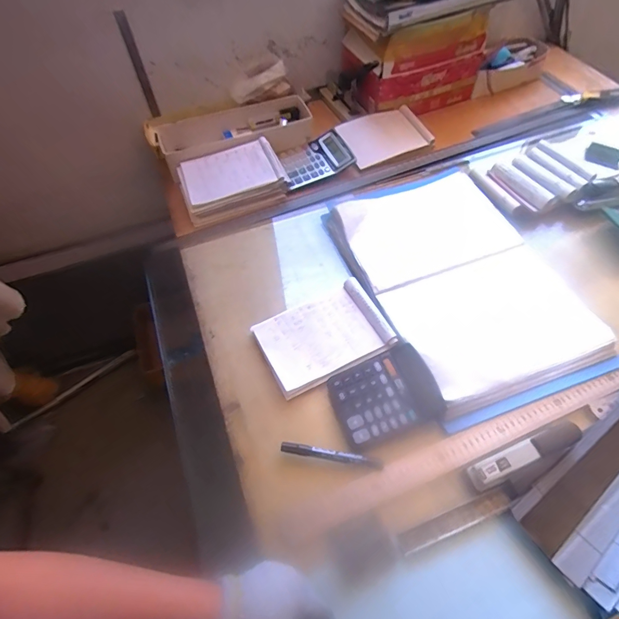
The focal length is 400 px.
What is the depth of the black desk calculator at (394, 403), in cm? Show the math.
Opposite edges: (337, 420), (433, 376)
Physical size ≈ 15.4 cm
Size in the image = √((433 - 337)² + (420 - 376)²) = 106 px
Depth = focal length · physical size / size in the image = 400 · 15.4 / 106 = 58.1 cm
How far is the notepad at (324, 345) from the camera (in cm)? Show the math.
Opposite edges: (268, 365), (377, 308)
Physical size ≈ 19.8 cm
Size in the image = √((377 - 268)² + (365 - 308)²) = 123 px
Depth = focal length · physical size / size in the image = 400 · 19.8 / 123 = 64.4 cm
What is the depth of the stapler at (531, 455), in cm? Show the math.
Opposite edges: (471, 484), (580, 429)
Physical size ≈ 15.8 cm
Size in the image = √((580 - 471)² + (484 - 429)²) = 122 px
Depth = focal length · physical size / size in the image = 400 · 15.8 / 122 = 51.8 cm
